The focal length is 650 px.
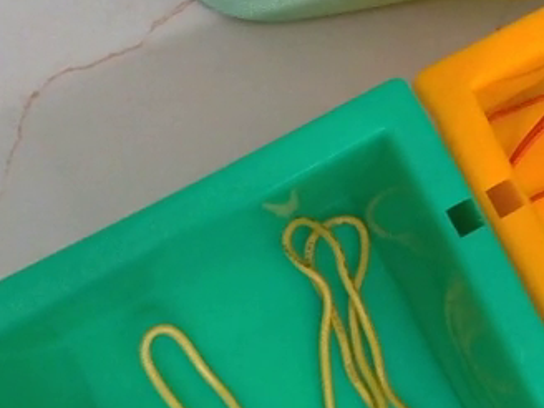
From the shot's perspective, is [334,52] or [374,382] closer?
[374,382]

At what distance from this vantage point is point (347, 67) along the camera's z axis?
0.736ft

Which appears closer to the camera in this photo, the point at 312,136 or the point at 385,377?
the point at 312,136

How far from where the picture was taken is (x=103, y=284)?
14.3cm

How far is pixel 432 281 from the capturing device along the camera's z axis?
16.3cm

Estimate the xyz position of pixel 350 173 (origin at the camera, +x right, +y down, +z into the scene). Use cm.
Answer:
(1.9, -0.7, 15.8)

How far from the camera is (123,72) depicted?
0.732ft

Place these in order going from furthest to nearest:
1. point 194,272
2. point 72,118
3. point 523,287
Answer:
point 72,118 > point 194,272 > point 523,287

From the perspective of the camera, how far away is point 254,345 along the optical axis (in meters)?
0.206

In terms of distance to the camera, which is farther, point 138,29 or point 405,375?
point 138,29

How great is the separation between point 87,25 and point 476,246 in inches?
6.04

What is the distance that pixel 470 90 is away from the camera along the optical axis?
14.1cm

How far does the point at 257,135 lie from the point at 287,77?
23mm

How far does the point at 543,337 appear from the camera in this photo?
133 millimetres

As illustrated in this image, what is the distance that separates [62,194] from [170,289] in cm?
4.6

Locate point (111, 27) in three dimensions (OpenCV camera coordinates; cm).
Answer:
(-5.2, -5.9, 22.6)

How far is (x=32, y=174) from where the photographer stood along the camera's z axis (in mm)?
217

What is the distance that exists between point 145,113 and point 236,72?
33mm

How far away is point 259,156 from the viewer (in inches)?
5.50

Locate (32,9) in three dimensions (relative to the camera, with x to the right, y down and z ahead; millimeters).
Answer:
(-78, -64, 226)

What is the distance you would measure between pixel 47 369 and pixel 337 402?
85 mm

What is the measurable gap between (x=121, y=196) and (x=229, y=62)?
2.24 inches

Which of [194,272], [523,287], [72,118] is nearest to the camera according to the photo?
[523,287]
